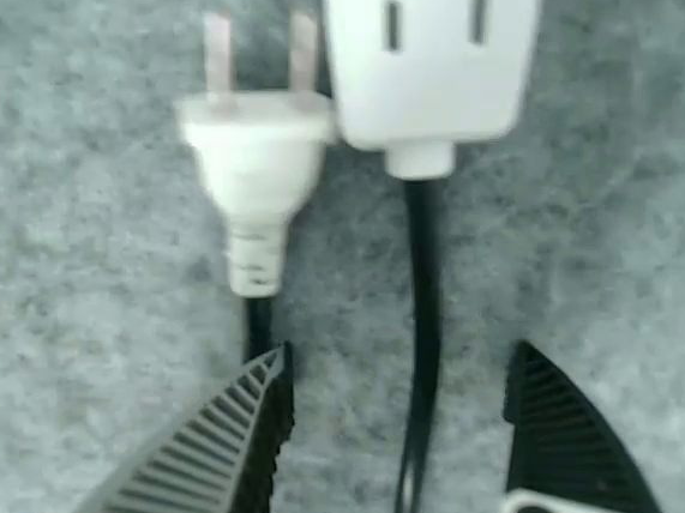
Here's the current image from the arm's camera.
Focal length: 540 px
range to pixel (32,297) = 110 millimeters
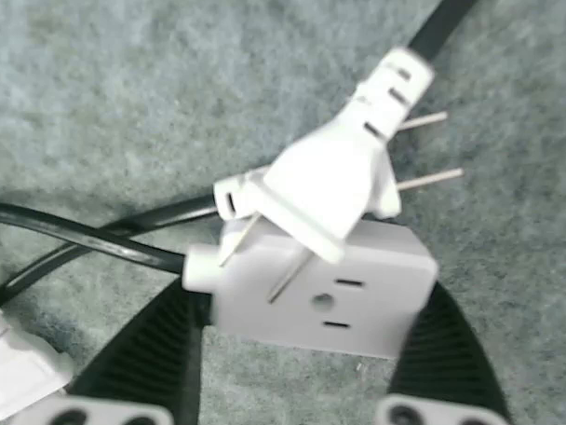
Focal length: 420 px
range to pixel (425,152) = 100 millimeters
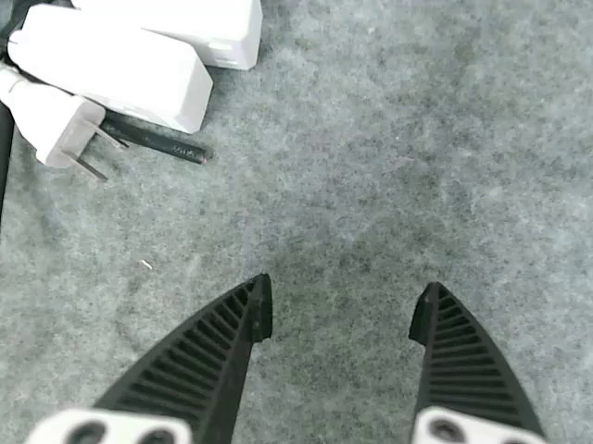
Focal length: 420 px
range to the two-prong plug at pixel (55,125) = 127 millimeters
